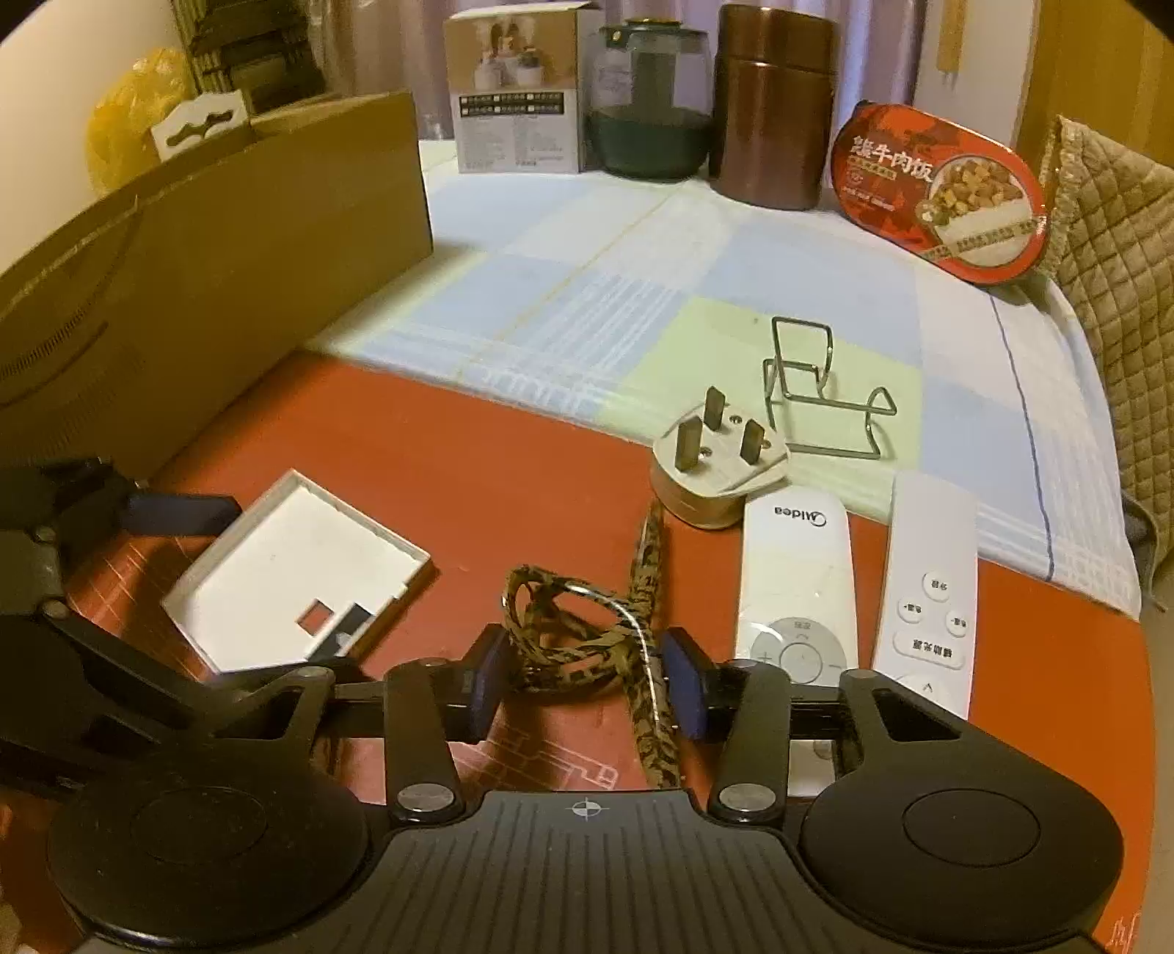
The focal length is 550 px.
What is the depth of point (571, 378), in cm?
26.3
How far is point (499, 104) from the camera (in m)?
0.427
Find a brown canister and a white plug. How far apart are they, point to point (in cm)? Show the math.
Brown canister: pixel (776, 57), depth ≈ 32.1 cm
White plug: pixel (715, 459), depth ≈ 20.3 cm
Offset in the image plane ≈ 37.3 cm
Depth offset = 32.1 - 20.3 = 11.8 cm
Total distance = sqrt(offset in the image plane^2 + depth offset^2) = sqrt(37.3^2 + 11.8^2) = 39.1 cm
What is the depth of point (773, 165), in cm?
39.6
